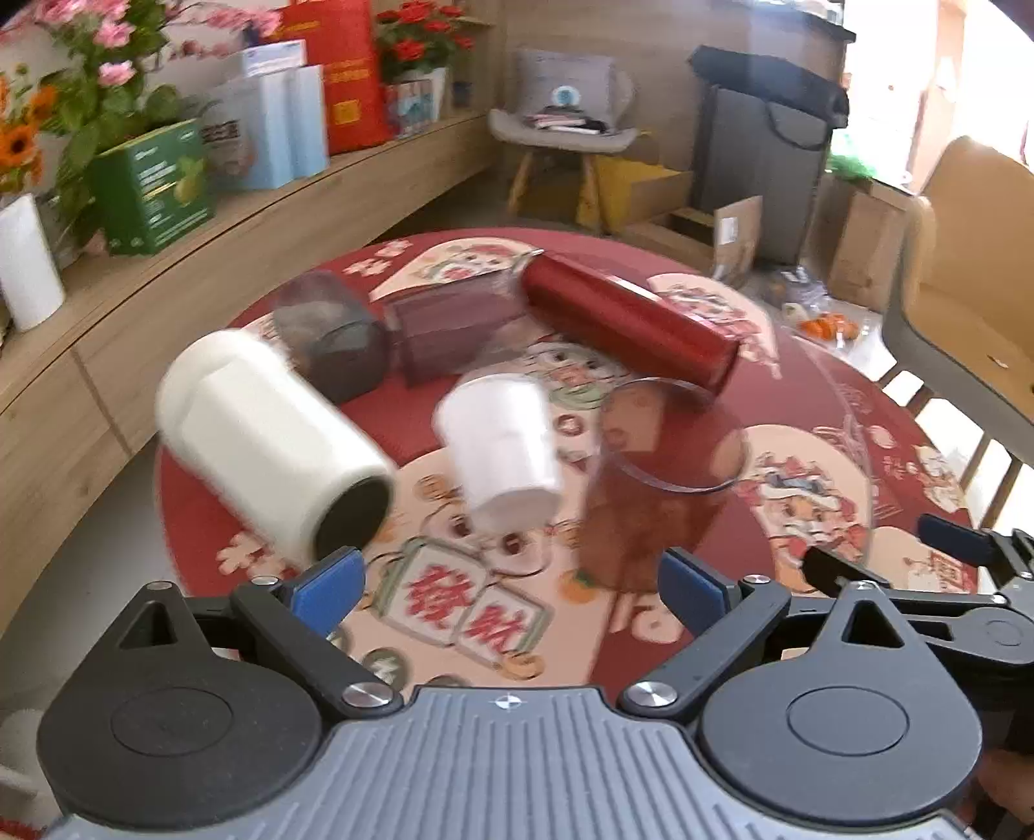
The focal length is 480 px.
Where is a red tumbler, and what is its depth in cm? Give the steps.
Pixel: (627, 320)
Opposite edges: (609, 356), (644, 289)
Size in pixels = √((644 - 609)² + (356 - 289)²) = 76 px
Real size ≈ 5.8 cm
Depth = focal length · real size / size in pixels = 480 · 5.8 / 76 = 36.6 cm
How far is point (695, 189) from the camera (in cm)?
145.9
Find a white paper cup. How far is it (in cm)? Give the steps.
Pixel: (501, 446)
Opposite edges: (482, 377), (521, 532)
Size in pixels = √((521 - 482)² + (532 - 377)²) = 160 px
Real size ≈ 8.3 cm
Depth = focal length · real size / size in pixels = 480 · 8.3 / 160 = 24.9 cm
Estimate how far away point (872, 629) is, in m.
0.07
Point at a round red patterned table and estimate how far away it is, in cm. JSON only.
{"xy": [841, 466], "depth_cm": 30.8}
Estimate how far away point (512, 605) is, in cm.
23.1
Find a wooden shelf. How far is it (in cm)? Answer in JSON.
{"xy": [194, 259], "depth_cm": 61.3}
